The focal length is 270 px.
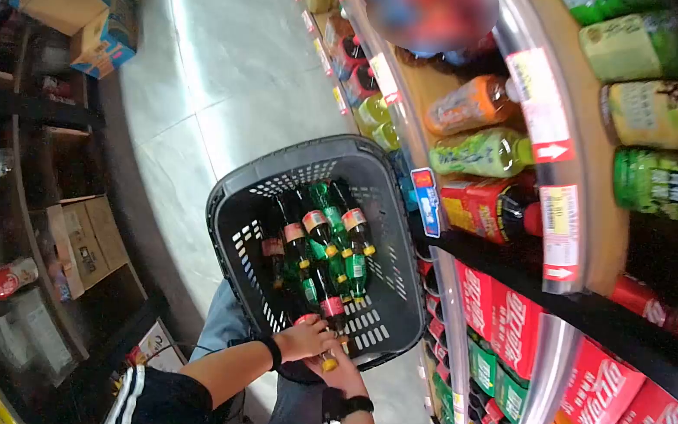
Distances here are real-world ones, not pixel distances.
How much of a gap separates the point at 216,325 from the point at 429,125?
0.584 meters

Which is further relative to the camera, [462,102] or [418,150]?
[418,150]

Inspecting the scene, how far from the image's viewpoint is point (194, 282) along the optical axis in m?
0.864

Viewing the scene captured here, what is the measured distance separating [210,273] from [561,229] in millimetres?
951

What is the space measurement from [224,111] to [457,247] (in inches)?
34.61

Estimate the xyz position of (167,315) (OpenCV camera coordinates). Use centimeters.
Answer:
(-67.5, 39.5, 83.1)

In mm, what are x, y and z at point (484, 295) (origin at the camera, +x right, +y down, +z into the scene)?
(248, 137, 386)

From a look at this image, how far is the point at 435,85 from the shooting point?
43.4 centimetres

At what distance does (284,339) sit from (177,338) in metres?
0.747

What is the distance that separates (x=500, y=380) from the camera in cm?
38.4

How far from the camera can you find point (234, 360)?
27.7 centimetres

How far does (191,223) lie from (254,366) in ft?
2.323

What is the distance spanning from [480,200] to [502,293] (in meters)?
0.142

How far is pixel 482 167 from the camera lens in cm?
31.0

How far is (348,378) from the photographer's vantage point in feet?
1.420

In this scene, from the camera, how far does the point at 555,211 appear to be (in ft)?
0.594

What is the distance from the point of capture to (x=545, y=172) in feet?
0.595

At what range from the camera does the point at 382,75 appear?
0.439 metres

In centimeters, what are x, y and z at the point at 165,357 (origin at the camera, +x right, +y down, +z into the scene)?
(-61.9, 50.5, 69.4)
